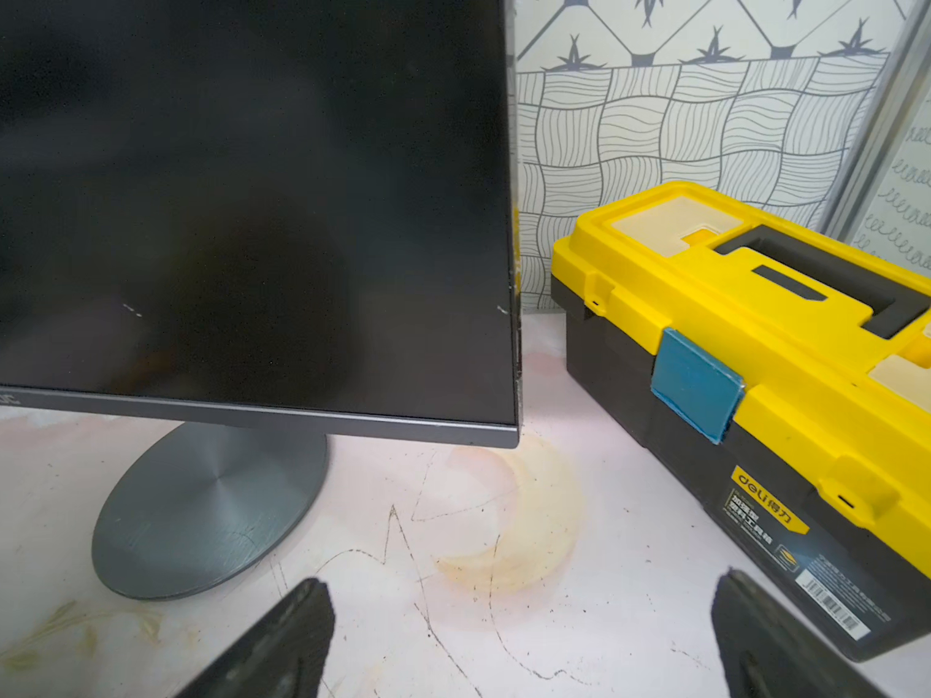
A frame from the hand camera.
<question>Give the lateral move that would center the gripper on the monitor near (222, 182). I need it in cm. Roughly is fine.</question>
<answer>10 centimetres to the left to line up with the monitor near (222, 182).</answer>
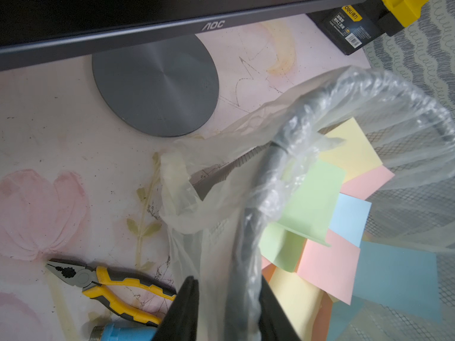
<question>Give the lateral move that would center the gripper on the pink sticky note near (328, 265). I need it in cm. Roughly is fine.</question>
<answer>10 centimetres to the right to line up with the pink sticky note near (328, 265).</answer>
